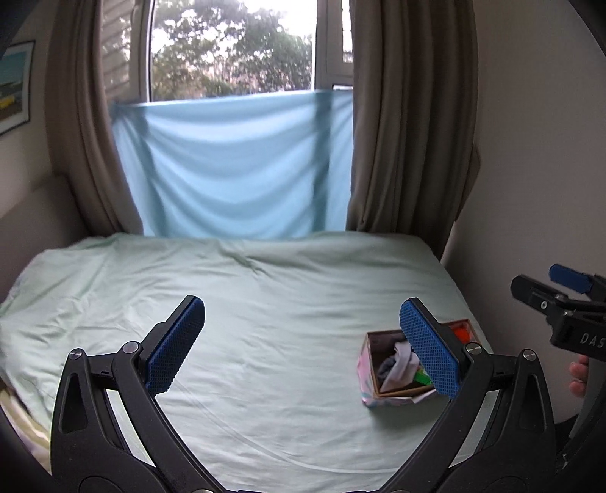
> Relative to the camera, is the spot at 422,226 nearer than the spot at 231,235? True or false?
True.
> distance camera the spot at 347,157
Maybe 106.6 cm.
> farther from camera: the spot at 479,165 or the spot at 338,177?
The spot at 338,177 is the farther one.
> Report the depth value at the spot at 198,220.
The camera is 120.0 cm from the spot at 198,220.
